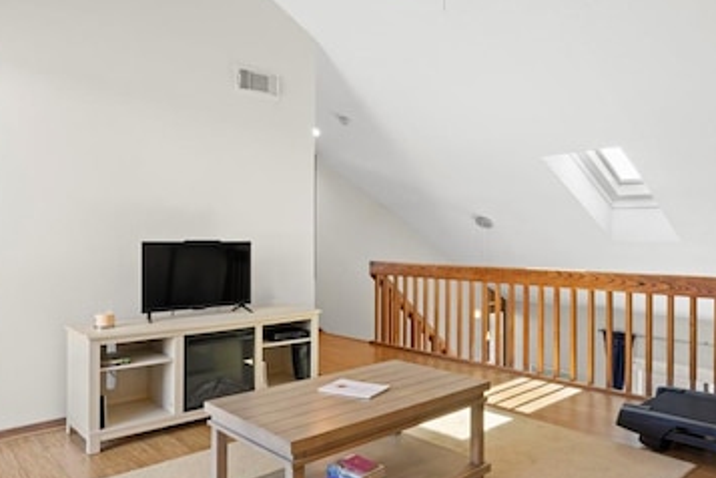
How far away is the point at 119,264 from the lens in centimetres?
370

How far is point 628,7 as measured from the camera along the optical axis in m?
3.30

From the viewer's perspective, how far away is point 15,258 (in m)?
3.32

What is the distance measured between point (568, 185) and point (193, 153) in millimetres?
3214

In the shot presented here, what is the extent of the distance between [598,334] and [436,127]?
3.43m

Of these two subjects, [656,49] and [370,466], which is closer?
[370,466]

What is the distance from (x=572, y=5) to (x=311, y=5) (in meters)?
1.99

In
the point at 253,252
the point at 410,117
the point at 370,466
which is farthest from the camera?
the point at 410,117

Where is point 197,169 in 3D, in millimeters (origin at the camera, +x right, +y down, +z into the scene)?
(-1107, -480, 4028)

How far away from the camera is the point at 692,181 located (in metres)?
4.25

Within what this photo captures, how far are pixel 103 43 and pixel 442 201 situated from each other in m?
3.92

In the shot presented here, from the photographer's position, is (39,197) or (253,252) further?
(253,252)

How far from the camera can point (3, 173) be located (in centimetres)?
328

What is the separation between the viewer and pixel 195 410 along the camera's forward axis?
11.4 feet

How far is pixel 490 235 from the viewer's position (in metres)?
6.59

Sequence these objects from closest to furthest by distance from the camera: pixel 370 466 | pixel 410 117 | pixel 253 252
pixel 370 466 < pixel 253 252 < pixel 410 117

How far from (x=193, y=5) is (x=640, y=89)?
312 cm

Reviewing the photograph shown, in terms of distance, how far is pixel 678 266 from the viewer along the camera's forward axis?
517cm

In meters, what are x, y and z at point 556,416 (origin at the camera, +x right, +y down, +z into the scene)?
(1.26, 1.12, 3.49)

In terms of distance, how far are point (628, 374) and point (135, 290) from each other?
3474 mm

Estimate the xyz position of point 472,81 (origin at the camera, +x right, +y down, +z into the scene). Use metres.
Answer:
(0.92, -1.25, 4.50)

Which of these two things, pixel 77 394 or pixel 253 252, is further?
pixel 253 252

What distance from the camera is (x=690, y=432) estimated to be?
111 inches
